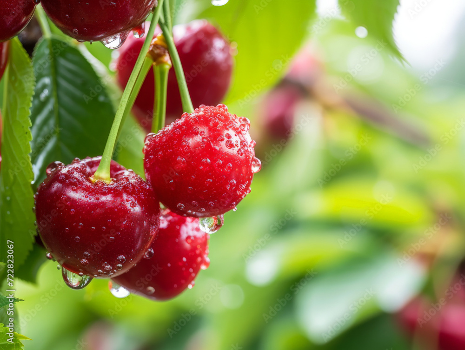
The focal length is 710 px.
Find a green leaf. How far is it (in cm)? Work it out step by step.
Location: (66, 107)
Edge pixels: (64, 42), (67, 163)
Apparent size = sqrt((67 - 64)**2 + (163 - 42)**2) = 121 px
Physical size ~ 2.7 cm
Distance from the camera = focal length * physical size / apparent size = 710 * 2.7 / 121 = 15.8 cm
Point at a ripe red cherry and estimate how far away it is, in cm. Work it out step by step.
Location: (96, 218)
Edge pixels: (36, 194), (151, 241)
Apparent size = sqrt((151 - 36)**2 + (241 - 194)**2) = 124 px
Physical size ~ 2.2 cm
Distance from the camera = focal length * physical size / apparent size = 710 * 2.2 / 124 = 12.6 cm
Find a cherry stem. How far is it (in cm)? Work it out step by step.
Location: (177, 67)
Edge pixels: (163, 12), (189, 112)
Apparent size = sqrt((189 - 163)**2 + (112 - 12)**2) = 103 px
Physical size ~ 2.0 cm
Distance from the camera = focal length * physical size / apparent size = 710 * 2.0 / 103 = 13.8 cm
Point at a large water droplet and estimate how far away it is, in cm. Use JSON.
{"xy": [75, 279], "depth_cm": 13.7}
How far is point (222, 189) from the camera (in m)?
0.128
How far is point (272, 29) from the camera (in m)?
0.184
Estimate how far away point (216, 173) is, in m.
0.127
